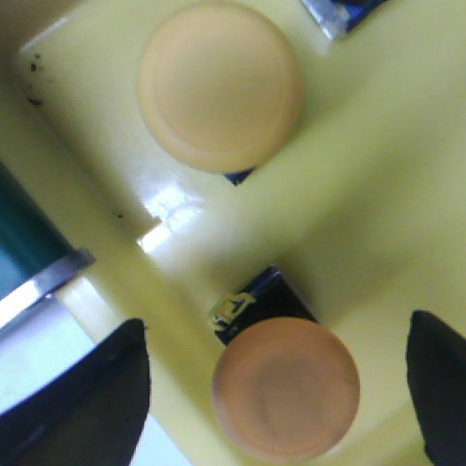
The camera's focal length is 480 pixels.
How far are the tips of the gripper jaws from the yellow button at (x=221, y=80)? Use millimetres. Approx. 68mm
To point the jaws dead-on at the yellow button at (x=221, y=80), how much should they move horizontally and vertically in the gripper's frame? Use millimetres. 16mm left and 62mm up
